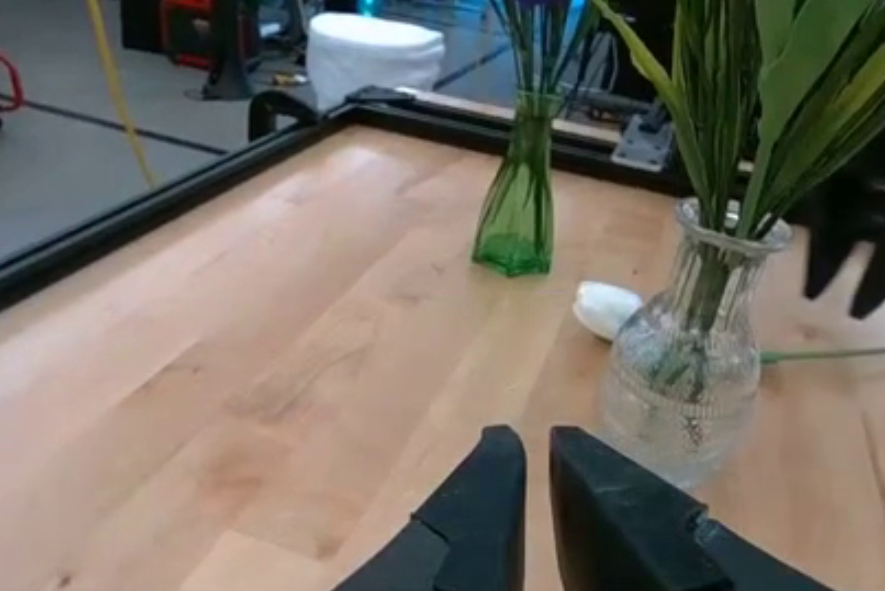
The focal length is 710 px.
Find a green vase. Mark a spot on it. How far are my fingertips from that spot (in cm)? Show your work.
Where the fingertips would meet: pixel (533, 469), depth ≈ 11.0 cm
Green vase: pixel (512, 249), depth ≈ 52.2 cm
Forward = object depth − fingertip depth = 52.2 − 11.0 = 41.2 cm
Right of the fingertips ≈ 2.3 cm
Down from the fingertips ≈ -8.9 cm
Total distance = √(forward² + right² + down²) = √(41.2² + 2.3² + (-8.9)²) = 42.2 cm
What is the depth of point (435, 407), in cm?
38.6
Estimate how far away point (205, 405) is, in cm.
36.5
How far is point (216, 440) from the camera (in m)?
0.344
